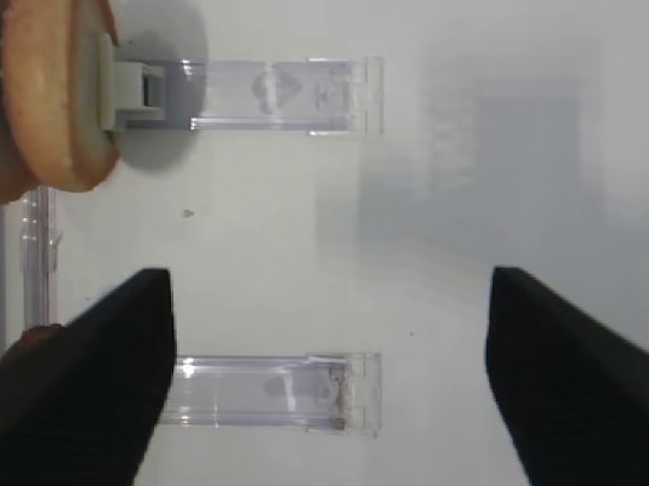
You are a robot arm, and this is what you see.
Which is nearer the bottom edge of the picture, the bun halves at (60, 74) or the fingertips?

The fingertips

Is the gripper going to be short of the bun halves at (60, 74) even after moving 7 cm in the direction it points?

Yep

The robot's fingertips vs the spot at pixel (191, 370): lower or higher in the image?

Higher

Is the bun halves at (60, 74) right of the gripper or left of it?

Left

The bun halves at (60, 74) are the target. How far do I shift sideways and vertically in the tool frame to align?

Left 9.1 cm, up 2.9 cm

